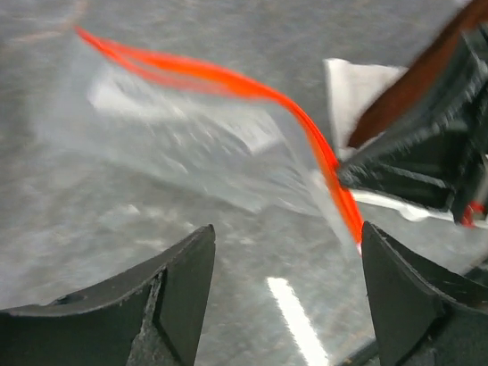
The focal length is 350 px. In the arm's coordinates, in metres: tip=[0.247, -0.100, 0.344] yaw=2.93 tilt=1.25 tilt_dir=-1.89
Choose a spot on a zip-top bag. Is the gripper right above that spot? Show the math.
Zip-top bag: at (179, 142)
Spot straight below the gripper: (212, 288)
Gap right in the image ≈ -0.060 m
Gap up in the image ≈ 0.199 m
Image right, in the arm's axes = (cos(yaw), sin(yaw)) = (cos(2.93), sin(2.93)) = (-0.978, 0.210)
Image up, in the arm's axes = (-sin(yaw), cos(yaw)) = (-0.210, -0.978)
Move = gap right * image right + gap up * image up = -0.060 * (-0.978, 0.210) + 0.199 * (-0.210, -0.978) = (0.017, -0.207) m
Target = tip + move = (0.247, -0.100) + (0.017, -0.207) = (0.264, -0.307) m
Length of the move = sqrt(0.017^2 + (-0.207)^2) = 0.208 m
Lined up (within 0.02 m)? 0.208 >= 0.02, so no
